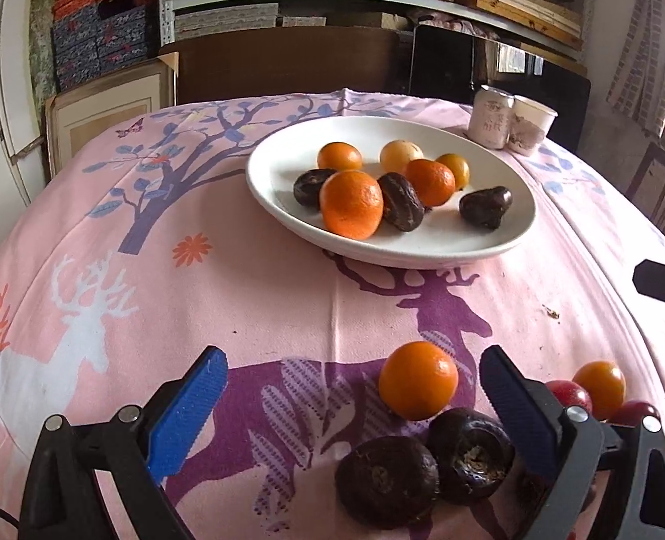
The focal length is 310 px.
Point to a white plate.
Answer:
[517, 234]

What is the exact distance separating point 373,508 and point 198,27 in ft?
4.318

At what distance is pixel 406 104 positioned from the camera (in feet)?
1.655

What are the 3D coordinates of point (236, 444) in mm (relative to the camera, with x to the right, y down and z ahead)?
(-46, 81, 123)

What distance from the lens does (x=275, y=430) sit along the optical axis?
130 millimetres

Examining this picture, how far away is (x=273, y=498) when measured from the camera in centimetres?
10.6

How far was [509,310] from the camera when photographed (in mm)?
182

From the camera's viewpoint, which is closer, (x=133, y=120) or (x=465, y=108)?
(x=133, y=120)

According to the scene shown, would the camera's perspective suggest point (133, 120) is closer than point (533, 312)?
No

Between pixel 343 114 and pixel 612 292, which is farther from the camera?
pixel 343 114

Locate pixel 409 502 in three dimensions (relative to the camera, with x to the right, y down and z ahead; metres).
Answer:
(0.027, 0.088, 0.090)

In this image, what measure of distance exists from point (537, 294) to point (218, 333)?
8.60 inches

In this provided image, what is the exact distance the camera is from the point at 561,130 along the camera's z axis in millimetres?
1048

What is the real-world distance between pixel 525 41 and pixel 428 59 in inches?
23.28

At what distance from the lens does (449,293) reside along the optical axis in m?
0.192

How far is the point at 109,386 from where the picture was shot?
0.134m

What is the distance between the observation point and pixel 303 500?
10.6cm

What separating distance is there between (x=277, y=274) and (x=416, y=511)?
0.157m
